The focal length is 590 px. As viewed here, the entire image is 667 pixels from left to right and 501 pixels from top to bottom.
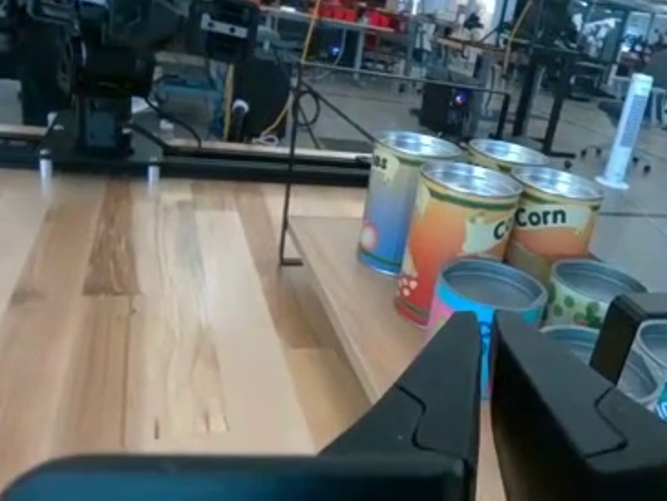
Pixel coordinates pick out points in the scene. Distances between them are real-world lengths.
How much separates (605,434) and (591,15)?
4.811 meters

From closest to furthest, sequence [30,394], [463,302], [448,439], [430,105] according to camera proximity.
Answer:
1. [448,439]
2. [463,302]
3. [30,394]
4. [430,105]

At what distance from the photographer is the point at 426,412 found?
6.6 centimetres

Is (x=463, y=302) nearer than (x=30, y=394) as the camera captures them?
Yes

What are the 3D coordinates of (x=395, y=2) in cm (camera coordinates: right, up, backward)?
(44.8, 176.7, -418.3)

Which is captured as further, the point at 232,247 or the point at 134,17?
the point at 232,247

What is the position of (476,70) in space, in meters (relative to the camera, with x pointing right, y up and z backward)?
(1.044, 1.317, -4.220)

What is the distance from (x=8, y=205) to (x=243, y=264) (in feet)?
0.807

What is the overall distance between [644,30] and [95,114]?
15.219ft

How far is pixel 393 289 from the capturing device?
1.478 feet

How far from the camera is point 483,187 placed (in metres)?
0.377

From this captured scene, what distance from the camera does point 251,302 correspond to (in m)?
0.502

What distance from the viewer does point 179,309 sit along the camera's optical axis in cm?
48.2

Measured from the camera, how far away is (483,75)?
13.809 ft

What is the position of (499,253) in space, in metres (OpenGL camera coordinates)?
(0.111, -0.002, -0.386)

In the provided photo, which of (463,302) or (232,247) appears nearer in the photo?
(463,302)

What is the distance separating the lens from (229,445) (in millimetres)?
350

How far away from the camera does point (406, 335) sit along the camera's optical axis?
1.292 feet

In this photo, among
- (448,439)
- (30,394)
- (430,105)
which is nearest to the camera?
(448,439)

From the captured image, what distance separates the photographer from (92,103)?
2.328 feet

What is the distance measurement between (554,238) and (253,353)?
22.8 cm

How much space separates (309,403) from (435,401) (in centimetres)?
33.3

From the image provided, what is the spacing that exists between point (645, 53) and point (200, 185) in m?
4.546
